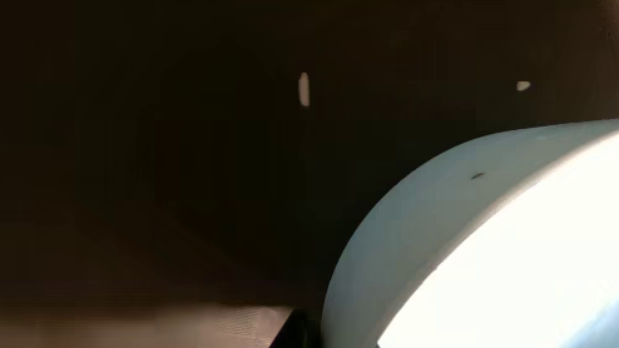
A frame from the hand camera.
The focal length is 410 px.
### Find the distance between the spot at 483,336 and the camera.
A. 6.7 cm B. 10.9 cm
B.

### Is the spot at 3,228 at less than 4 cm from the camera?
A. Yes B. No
B.

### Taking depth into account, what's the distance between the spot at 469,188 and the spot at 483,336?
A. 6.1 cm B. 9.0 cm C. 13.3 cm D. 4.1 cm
A.

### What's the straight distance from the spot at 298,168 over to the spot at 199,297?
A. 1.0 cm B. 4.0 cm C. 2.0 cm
B.

